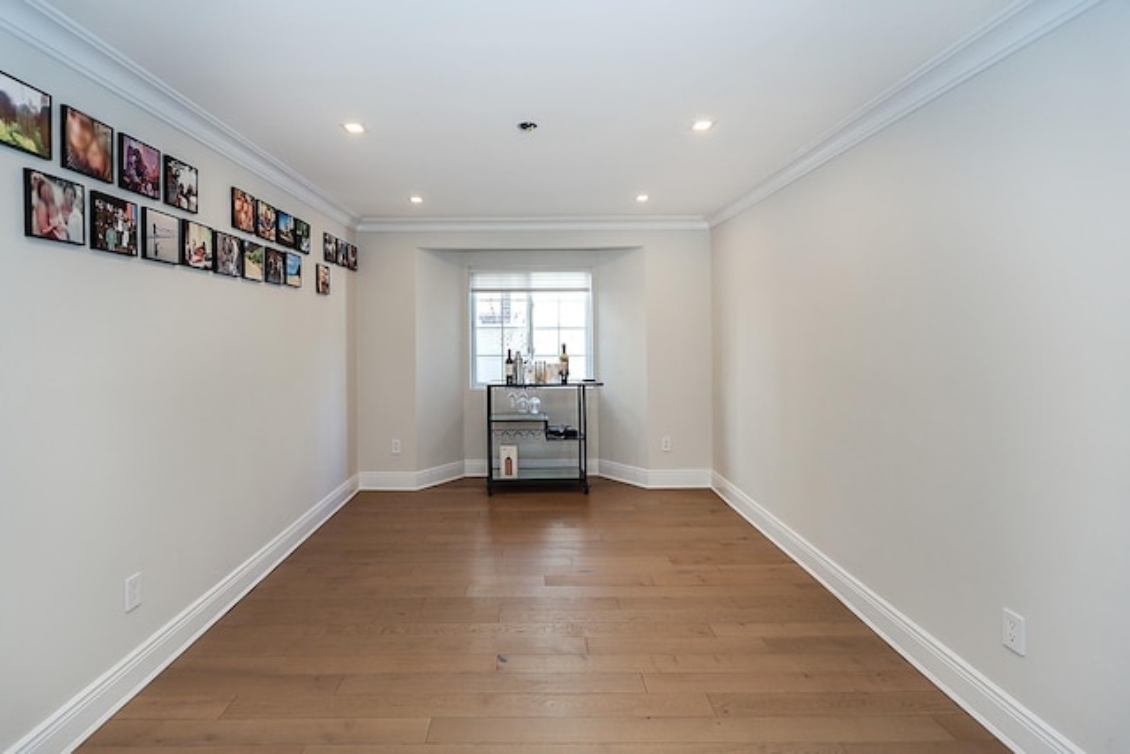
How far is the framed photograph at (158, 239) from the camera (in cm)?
222.9
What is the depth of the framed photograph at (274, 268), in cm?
321.7
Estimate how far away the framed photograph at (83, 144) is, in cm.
186.3
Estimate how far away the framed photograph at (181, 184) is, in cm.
236.9
